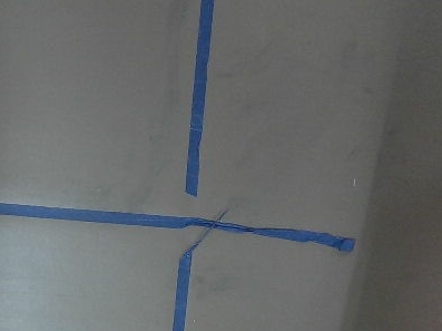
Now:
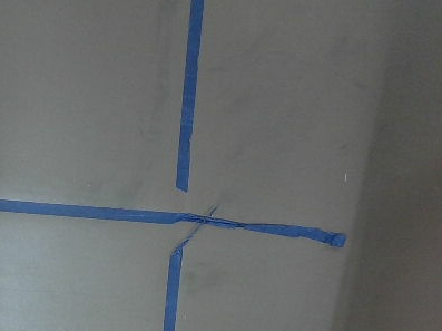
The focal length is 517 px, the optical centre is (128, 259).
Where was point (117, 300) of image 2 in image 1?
[127, 303]
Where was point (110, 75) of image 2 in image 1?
[121, 81]
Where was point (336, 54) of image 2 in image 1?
[345, 60]
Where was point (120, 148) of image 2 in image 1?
[130, 153]
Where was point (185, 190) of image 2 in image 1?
[194, 194]
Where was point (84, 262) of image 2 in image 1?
[94, 266]
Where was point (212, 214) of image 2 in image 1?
[221, 219]
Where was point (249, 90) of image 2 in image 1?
[259, 96]
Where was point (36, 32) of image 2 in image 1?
[47, 40]
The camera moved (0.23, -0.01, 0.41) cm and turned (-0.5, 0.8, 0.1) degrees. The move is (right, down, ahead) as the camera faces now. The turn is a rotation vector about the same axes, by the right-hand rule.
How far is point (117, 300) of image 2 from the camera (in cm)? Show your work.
Same point in image 1: (127, 303)
Lens distortion: small
With the camera's turn undone = (127, 303) rotated by (0.5, -0.8, -0.1) degrees = (120, 298)
Shift in x = 120 - 117 = 3 px, too small to triangulate
Estimated depth ≈ 44.7 cm
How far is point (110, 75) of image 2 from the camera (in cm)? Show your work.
Same point in image 1: (121, 81)
Lens distortion: small
With the camera's turn undone = (121, 81) rotated by (0.5, -0.8, -0.1) degrees = (113, 76)
Shift in x = 113 - 110 = 3 px, too small to triangulate
Estimated depth ≈ 41.1 cm
